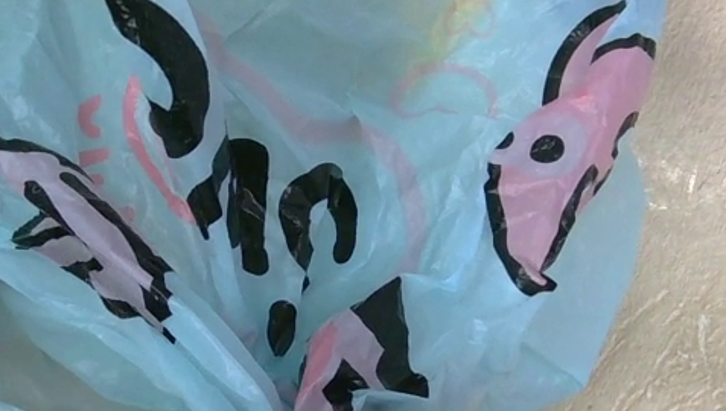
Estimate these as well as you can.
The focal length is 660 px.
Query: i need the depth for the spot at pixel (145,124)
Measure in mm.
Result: 109 millimeters
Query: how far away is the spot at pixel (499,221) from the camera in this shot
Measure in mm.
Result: 102 millimeters
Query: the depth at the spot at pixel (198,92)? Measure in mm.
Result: 111 millimeters
